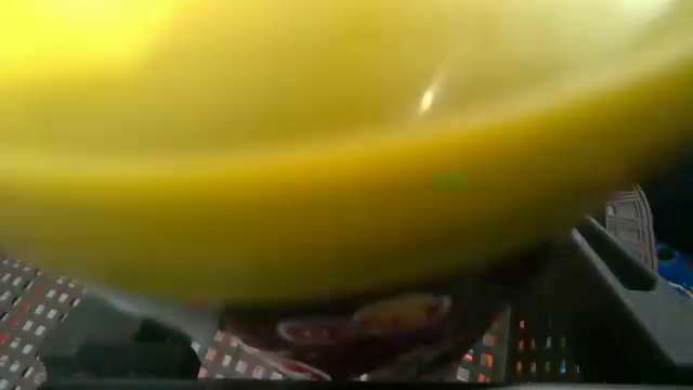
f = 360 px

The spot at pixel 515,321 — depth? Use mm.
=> Approximately 208 mm
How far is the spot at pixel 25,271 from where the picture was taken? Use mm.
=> Approximately 276 mm
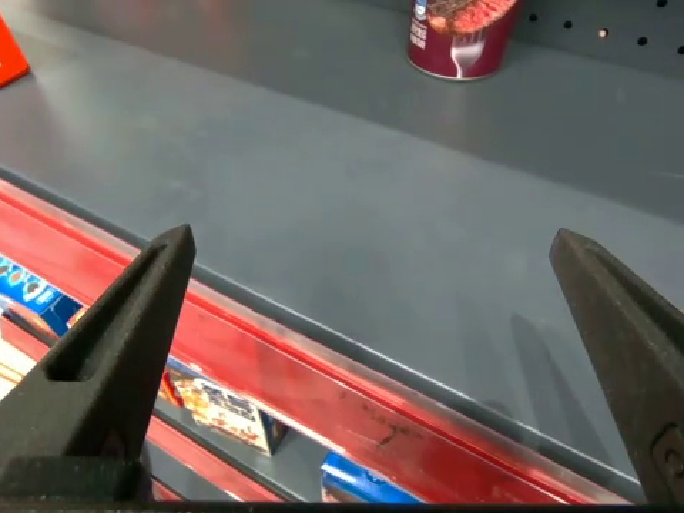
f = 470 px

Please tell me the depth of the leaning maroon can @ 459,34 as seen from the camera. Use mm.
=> Approximately 336 mm
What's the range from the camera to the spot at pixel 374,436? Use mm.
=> Approximately 193 mm
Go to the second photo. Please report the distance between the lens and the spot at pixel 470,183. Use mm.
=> Approximately 272 mm
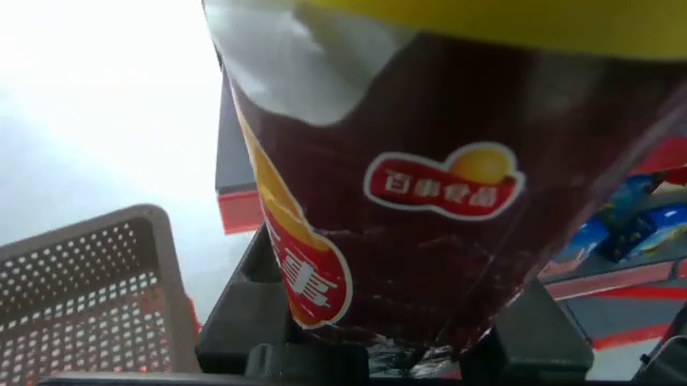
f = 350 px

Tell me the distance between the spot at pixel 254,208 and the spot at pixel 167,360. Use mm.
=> Approximately 186 mm
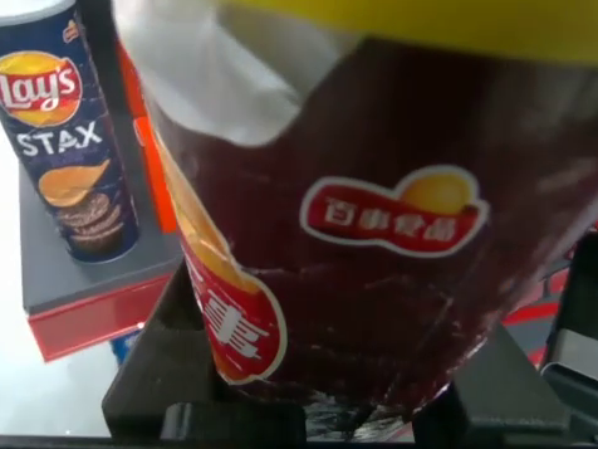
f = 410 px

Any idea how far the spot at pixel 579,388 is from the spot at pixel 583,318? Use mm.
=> Approximately 80 mm
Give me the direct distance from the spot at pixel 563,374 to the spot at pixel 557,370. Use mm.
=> Approximately 6 mm
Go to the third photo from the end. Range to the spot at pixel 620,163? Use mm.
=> Approximately 287 mm
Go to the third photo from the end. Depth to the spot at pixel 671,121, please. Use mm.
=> Approximately 317 mm
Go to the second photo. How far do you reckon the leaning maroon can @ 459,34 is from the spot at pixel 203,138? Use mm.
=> Approximately 197 mm
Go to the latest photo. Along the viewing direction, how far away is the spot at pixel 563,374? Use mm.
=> Approximately 399 mm
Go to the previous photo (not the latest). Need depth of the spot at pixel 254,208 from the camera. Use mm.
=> Approximately 341 mm
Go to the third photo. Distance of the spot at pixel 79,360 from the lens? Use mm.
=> Approximately 356 mm
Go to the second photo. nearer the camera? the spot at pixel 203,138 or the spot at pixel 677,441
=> The spot at pixel 677,441
